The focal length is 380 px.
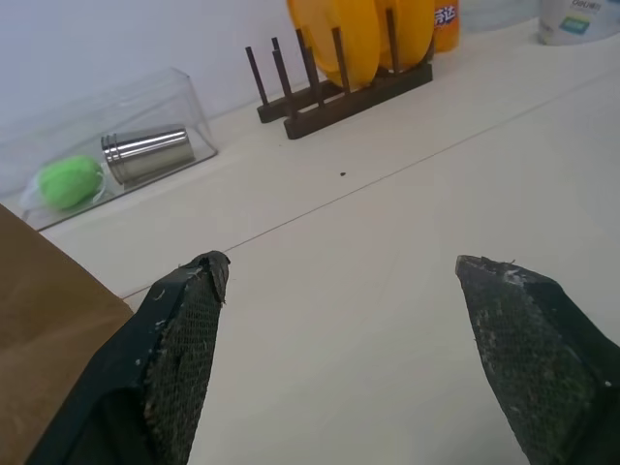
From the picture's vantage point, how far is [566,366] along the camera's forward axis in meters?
0.061

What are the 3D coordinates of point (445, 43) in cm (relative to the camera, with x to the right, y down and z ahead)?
(19.5, -28.4, 55.5)

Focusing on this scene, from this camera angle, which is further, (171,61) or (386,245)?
(171,61)

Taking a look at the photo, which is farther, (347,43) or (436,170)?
(347,43)

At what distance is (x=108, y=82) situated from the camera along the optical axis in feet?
1.762

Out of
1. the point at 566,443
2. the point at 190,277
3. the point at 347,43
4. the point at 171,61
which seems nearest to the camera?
the point at 566,443

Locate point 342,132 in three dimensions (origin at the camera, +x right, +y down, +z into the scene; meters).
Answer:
(0.033, -0.113, 0.416)

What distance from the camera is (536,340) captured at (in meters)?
0.068

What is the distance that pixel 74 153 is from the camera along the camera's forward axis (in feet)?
1.806

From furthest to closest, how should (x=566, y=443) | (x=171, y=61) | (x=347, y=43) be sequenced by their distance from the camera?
1. (x=171, y=61)
2. (x=347, y=43)
3. (x=566, y=443)

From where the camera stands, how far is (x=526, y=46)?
492 millimetres

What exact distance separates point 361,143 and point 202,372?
13.00 inches

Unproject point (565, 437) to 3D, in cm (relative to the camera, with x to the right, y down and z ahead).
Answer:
(4.1, 3.3, 6.1)

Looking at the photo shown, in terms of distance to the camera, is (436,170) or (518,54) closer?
(436,170)

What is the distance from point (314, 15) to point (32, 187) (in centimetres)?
38.8

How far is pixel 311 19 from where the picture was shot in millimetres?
453

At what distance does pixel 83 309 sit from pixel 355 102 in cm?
35.9

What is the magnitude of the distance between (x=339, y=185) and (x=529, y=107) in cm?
19.4

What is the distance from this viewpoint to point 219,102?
0.599 m

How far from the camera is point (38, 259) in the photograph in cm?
18.3

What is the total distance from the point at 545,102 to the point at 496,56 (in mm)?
184

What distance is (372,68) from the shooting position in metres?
0.426

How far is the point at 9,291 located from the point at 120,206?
0.828ft
